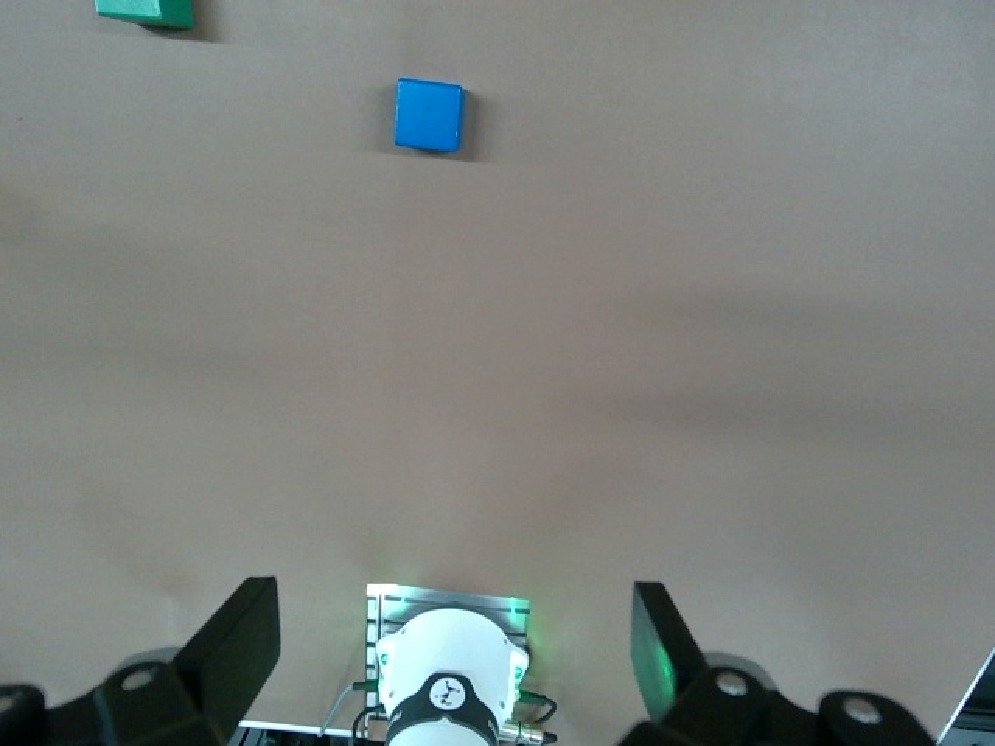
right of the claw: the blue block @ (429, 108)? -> no
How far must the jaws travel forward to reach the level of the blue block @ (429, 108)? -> 0.337 m.
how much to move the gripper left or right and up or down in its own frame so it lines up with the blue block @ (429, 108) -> Left by 0.042 m and up by 0.233 m.
